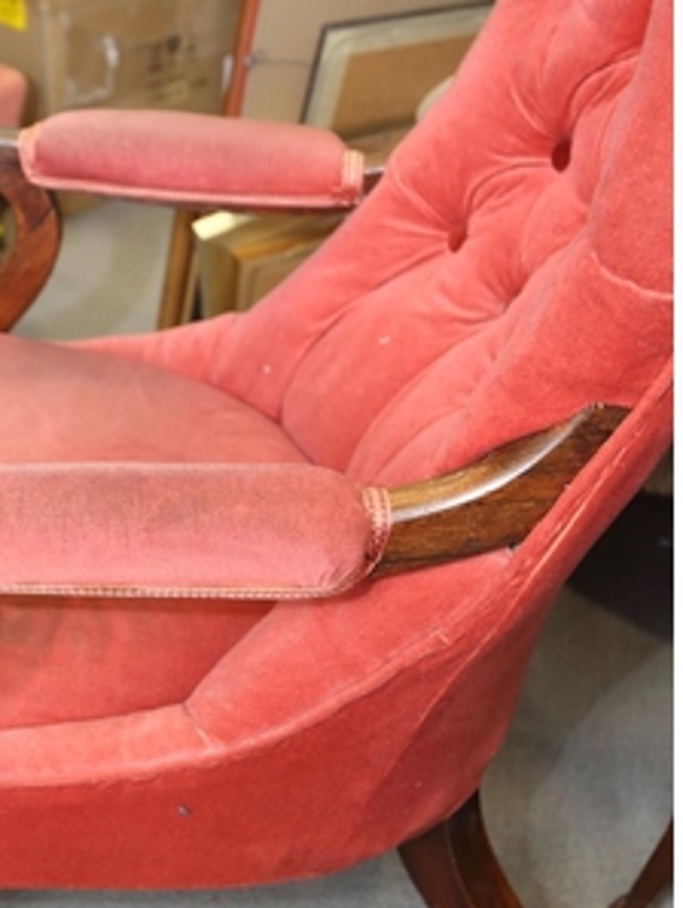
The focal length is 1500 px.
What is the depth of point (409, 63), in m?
2.057
